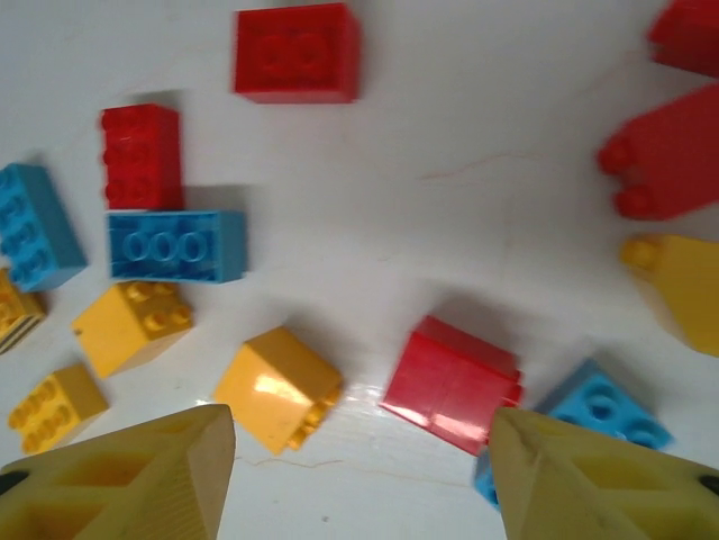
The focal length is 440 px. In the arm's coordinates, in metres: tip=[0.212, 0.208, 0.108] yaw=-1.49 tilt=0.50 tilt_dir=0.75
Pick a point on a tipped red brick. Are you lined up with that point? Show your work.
Tipped red brick: pixel (452, 383)
Going straight down, the gripper lands at: (421, 352)
Error right in the image ≈ 0.011 m
Error up in the image ≈ -0.010 m
Image right, in the arm's axes = (cos(yaw), sin(yaw)) = (cos(-1.49), sin(-1.49)) = (0.081, -0.997)
Image up, in the arm's axes = (-sin(yaw), cos(yaw)) = (0.997, 0.081)
Move = error right * image right + error up * image up = 0.011 * (0.081, -0.997) + (-0.010) * (0.997, 0.081) = (-0.009, -0.012) m
Target = tip + move = (0.212, 0.208) + (-0.009, -0.012) = (0.203, 0.196) m
Length of the move = sqrt((-0.009)^2 + (-0.012)^2) = 0.015 m
Lined up (within 0.02 m)? 0.015 < 0.02, so yes
